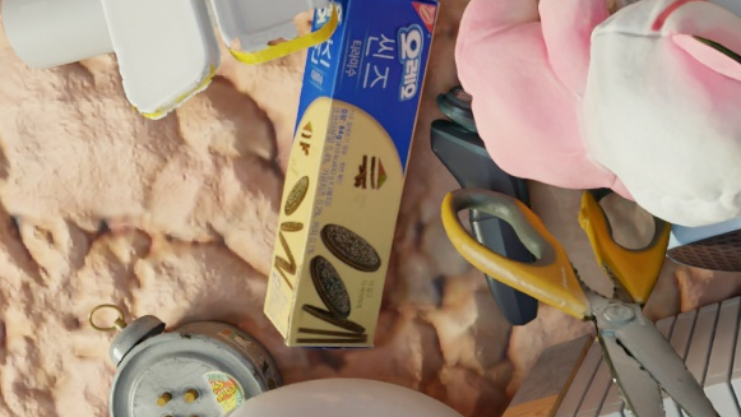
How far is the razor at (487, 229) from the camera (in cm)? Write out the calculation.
Edges: (444, 91), (537, 315)
Real size across the line of sight ≈ 13.9 cm
Size in the image = sqrt((537 - 444)^2 + (315 - 91)^2) = 243 px
Focal length ≈ 1170 px
Depth = focal length * real size / size in the image = 1170 * 13.9 / 243 = 66.9 cm
